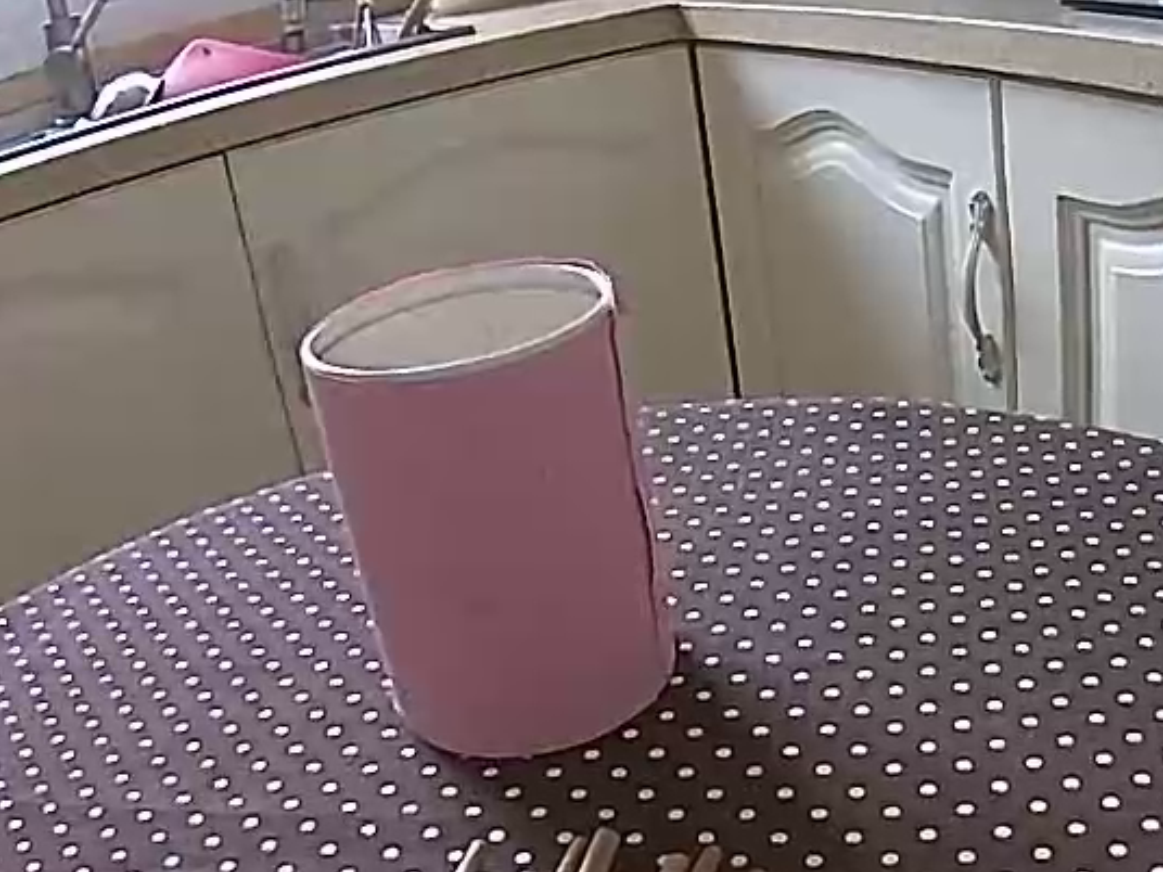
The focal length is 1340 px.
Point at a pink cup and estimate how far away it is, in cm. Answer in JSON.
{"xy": [474, 406], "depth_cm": 30.8}
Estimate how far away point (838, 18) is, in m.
0.98
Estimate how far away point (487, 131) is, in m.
1.13
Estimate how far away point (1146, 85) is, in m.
0.74
